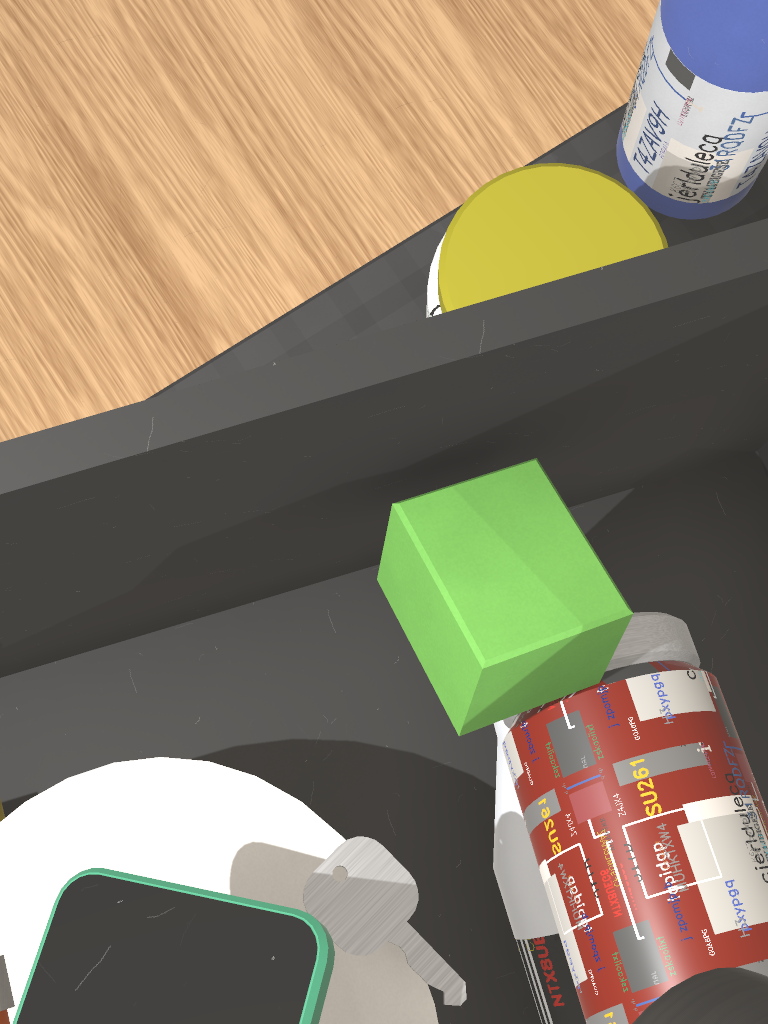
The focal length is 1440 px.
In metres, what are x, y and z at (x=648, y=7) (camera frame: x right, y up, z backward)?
(0.270, 0.515, -1.470)

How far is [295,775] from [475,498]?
16.7 cm

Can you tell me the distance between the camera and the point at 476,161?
143.8 centimetres

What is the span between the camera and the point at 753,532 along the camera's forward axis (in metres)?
0.517

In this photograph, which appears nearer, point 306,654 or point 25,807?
point 25,807

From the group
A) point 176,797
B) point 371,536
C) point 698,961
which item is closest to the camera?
point 698,961

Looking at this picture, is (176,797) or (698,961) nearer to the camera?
(698,961)

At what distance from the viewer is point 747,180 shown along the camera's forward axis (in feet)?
1.720

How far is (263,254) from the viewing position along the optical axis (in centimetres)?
142.1

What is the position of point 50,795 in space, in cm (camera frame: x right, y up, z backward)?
(-10.2, -8.6, -43.8)

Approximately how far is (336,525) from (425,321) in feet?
0.437

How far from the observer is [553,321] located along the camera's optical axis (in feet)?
1.008

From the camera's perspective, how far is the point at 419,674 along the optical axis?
50.9cm

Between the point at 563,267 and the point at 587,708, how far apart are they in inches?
5.03

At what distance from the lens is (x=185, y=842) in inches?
16.61

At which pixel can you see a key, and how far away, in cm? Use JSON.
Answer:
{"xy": [376, 911], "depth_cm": 37.1}

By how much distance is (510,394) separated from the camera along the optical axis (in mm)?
346

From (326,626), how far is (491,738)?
70 millimetres
